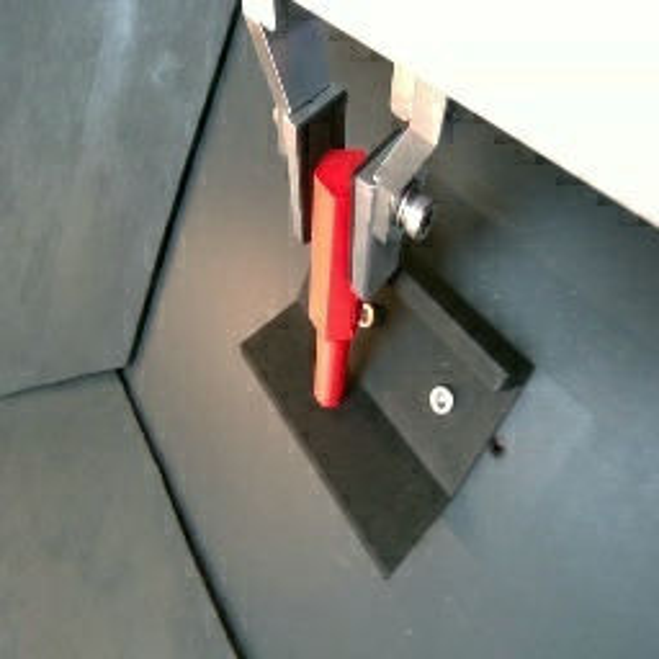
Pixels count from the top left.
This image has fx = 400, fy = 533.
**Question:** How far do you reckon the surface at (446, 583) is from the surface at (601, 500)?
Options: 7.3 cm | 3.4 cm
**Answer:** 7.3 cm

**Question:** From where the camera is, is the surface at (119, 24) the more distant one compared to the surface at (601, 500)?
Options: Yes | No
**Answer:** Yes

**Question:** How far from the camera would you say the surface at (243, 492) is?
Options: 28.0 cm | 131.5 cm | 12.9 cm | 60.7 cm
**Answer:** 28.0 cm

**Question:** Let me check the distance from the surface at (243, 492) to the surface at (611, 384).
Options: 39.5 cm | 22.1 cm | 12.3 cm | 6.9 cm
**Answer:** 22.1 cm

**Question:** Can you tell if the surface at (446, 583) is more than 30 cm away from the camera?
Options: Yes | No
**Answer:** No

